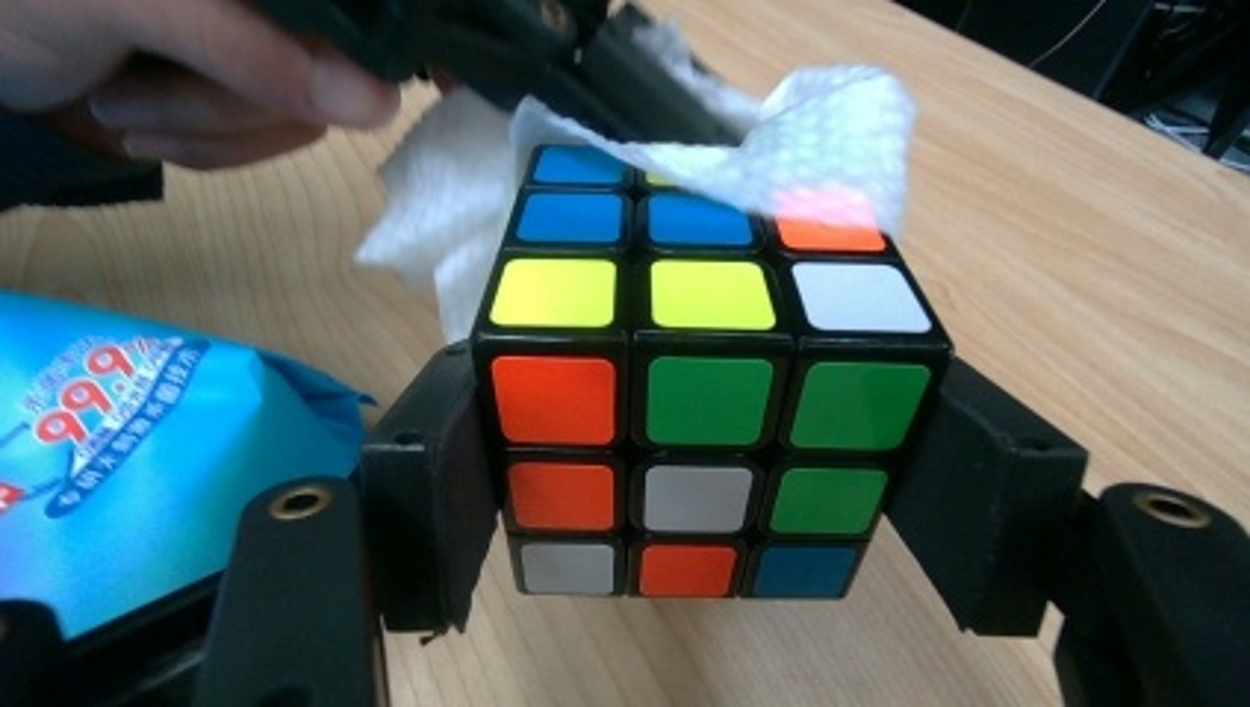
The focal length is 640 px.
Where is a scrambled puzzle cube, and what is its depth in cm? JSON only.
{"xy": [709, 387], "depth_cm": 7.7}
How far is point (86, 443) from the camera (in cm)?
11.6
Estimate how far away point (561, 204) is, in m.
0.092
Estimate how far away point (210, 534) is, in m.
0.120
